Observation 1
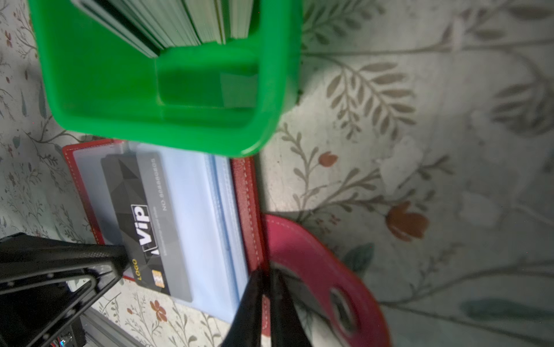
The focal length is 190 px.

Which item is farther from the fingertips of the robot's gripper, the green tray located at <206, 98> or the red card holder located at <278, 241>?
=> the green tray
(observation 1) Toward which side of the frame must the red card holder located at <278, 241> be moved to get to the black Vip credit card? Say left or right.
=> left
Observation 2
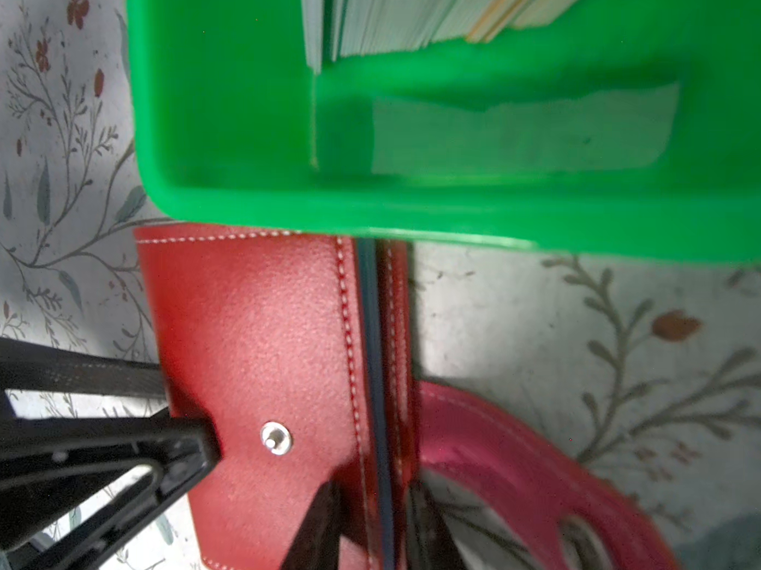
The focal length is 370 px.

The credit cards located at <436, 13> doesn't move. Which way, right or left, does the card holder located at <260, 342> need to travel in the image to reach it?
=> right
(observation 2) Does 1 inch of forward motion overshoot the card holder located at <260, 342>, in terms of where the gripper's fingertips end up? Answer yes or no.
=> yes
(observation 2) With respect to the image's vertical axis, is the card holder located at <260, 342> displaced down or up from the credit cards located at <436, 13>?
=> down
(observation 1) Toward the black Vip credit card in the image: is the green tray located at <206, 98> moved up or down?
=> down
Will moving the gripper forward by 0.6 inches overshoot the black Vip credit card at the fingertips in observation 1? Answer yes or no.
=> no
